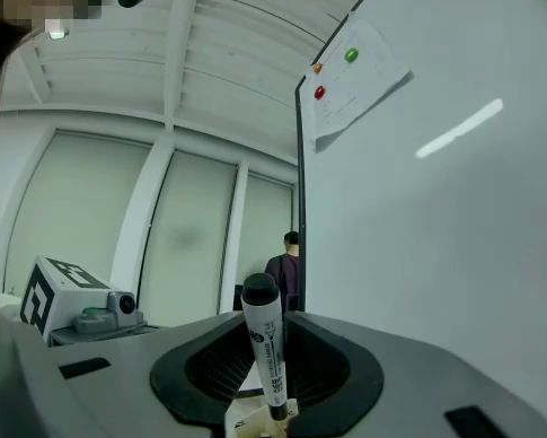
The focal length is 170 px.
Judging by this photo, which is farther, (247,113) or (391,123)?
(247,113)

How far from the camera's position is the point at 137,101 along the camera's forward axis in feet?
4.432

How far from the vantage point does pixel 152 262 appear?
142.1 cm

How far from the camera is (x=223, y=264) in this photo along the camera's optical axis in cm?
170.7

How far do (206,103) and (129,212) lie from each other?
1.330 meters

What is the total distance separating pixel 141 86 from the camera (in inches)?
48.21

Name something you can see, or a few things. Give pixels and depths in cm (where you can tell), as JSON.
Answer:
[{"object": "whiteboard", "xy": [471, 219]}, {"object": "marker", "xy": [270, 349], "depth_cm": 8.5}]

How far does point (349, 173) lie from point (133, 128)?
2245 mm

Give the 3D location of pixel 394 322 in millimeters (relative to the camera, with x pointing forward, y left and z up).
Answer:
(115, -105, -88)

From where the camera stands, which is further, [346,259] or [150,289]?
[150,289]

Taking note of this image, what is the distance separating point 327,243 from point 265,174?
1.996 meters

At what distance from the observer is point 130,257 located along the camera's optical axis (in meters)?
1.208

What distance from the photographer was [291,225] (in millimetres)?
2193

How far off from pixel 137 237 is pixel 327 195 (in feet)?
5.470

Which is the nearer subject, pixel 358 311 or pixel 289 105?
pixel 358 311

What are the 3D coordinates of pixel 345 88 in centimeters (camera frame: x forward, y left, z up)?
(23.1, -11.9, 21.5)

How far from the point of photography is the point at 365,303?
14.7 cm

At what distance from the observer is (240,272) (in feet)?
5.843
